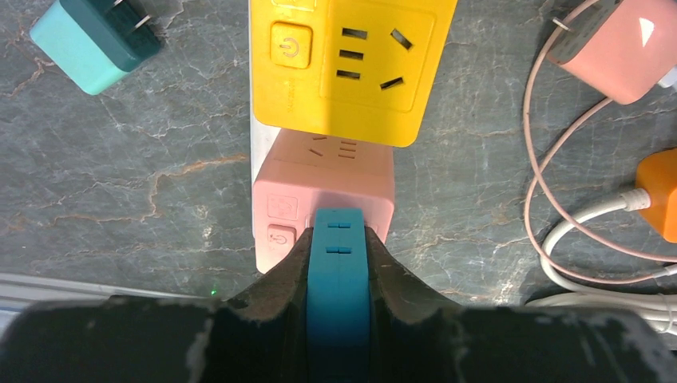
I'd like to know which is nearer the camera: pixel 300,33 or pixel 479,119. Pixel 300,33
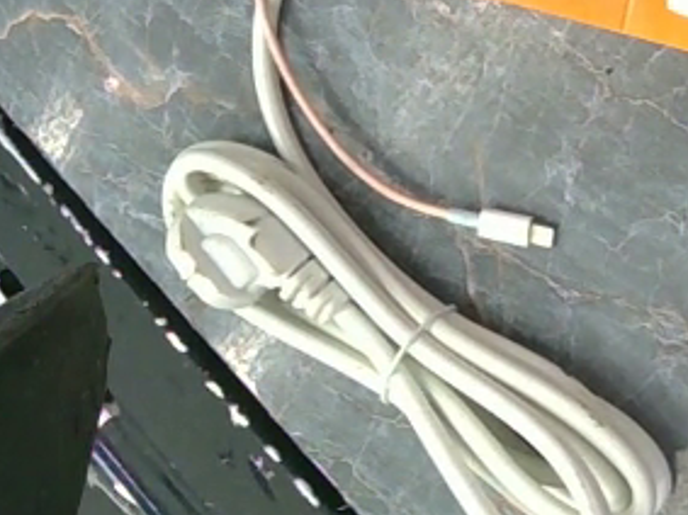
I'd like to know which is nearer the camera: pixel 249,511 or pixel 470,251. Pixel 470,251
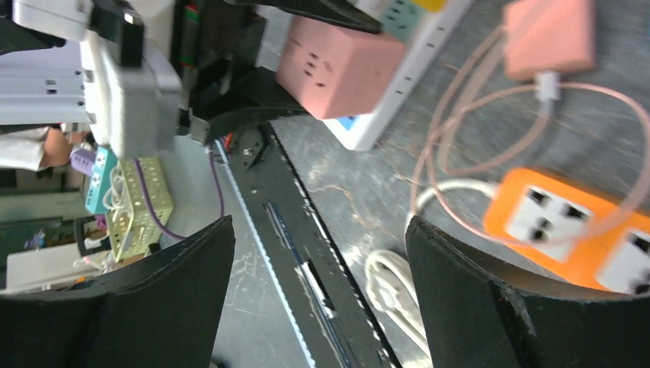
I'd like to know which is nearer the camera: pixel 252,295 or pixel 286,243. Pixel 286,243
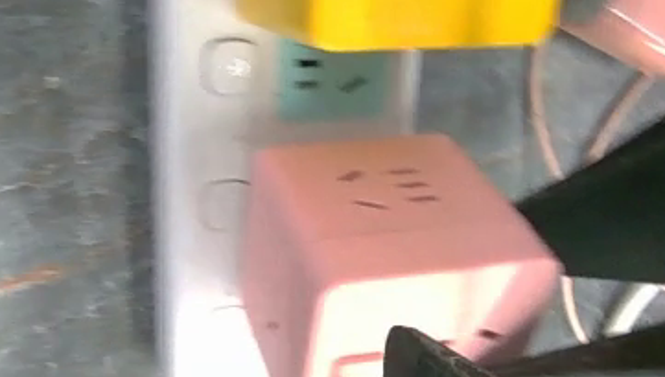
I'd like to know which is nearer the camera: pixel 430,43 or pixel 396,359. Pixel 396,359
